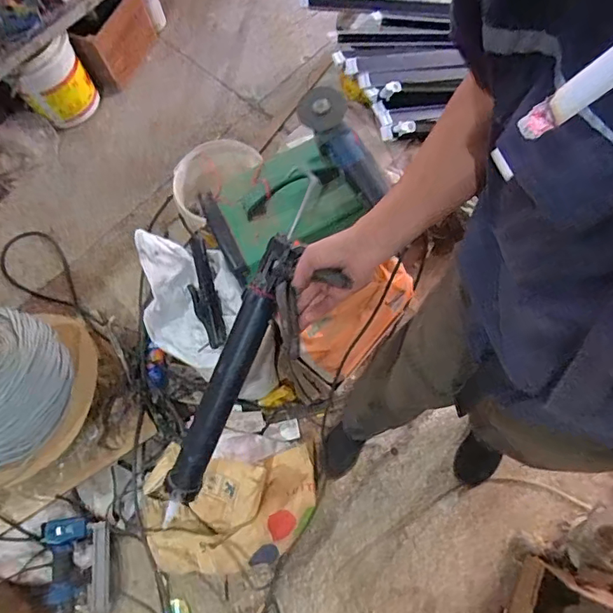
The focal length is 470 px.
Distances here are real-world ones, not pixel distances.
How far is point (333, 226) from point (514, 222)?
58.0 centimetres

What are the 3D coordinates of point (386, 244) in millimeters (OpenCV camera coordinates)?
(96, -75, 568)

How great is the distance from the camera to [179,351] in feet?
4.046

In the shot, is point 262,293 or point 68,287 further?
point 68,287

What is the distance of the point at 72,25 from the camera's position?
1.639m

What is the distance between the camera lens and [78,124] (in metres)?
1.871

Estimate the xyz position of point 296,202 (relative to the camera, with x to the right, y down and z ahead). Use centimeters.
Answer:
(-2.0, -20.9, 94.9)

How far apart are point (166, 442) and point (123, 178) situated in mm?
1153

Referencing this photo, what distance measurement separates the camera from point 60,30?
5.189 feet

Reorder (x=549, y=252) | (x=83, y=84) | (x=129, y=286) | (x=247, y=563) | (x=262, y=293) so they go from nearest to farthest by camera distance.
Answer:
(x=549, y=252)
(x=262, y=293)
(x=247, y=563)
(x=129, y=286)
(x=83, y=84)

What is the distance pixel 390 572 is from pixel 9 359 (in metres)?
1.092

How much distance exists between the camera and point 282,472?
1.304m

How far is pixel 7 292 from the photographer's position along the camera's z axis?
167.8 cm

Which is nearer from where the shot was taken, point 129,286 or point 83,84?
point 129,286

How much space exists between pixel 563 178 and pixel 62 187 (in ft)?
6.252

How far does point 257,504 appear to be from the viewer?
1162 mm

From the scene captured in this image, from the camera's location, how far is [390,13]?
57.12 inches

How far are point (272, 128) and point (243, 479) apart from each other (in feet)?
4.092

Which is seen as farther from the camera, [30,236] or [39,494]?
[30,236]

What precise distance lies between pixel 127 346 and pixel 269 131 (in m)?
0.930

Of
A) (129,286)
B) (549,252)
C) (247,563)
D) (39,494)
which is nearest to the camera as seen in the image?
(549,252)

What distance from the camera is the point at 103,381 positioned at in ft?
4.584

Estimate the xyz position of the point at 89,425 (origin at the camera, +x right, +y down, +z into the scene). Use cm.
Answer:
(-61.4, 33.8, 133.9)
